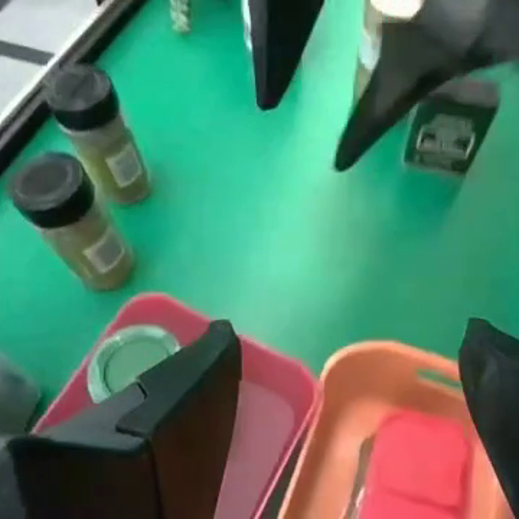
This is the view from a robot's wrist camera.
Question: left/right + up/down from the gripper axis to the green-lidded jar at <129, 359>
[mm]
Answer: 93 left, 61 down

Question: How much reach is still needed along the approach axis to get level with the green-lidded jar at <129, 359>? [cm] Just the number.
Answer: 9.3

